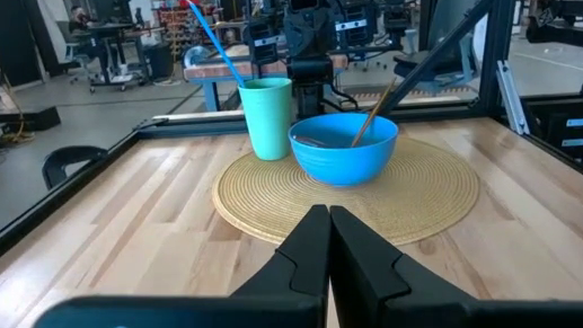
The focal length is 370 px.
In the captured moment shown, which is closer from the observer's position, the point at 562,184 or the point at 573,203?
the point at 573,203

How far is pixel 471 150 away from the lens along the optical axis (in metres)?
0.582

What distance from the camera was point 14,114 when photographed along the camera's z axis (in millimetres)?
4110

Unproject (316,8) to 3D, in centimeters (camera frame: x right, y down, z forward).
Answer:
(3.7, -23.1, 54.0)

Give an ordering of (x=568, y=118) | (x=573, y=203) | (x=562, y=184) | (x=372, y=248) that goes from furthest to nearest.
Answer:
(x=568, y=118), (x=562, y=184), (x=573, y=203), (x=372, y=248)

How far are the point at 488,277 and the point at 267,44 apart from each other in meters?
0.433

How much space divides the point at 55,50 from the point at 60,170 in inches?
196.80

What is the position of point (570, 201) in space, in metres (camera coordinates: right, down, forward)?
(0.331, 0.044, 0.421)

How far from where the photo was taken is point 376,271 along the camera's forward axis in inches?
2.65

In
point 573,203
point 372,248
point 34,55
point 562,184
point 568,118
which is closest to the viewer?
point 372,248

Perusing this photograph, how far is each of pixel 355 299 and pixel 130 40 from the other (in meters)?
5.438

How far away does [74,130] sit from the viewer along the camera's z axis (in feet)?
13.288

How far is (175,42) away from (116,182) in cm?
481.0

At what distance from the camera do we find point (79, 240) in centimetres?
44.1

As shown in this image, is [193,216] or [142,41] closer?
[193,216]

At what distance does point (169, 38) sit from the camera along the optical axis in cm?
496.3

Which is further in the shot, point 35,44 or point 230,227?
point 35,44

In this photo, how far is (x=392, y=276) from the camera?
65 mm

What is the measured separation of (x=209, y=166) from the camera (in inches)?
24.43

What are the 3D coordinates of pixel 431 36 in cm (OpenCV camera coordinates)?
(107.8, -98.1, 277.2)

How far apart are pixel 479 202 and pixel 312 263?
435 millimetres

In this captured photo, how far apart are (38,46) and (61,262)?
5.253 m

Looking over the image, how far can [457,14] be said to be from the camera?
2.612 m
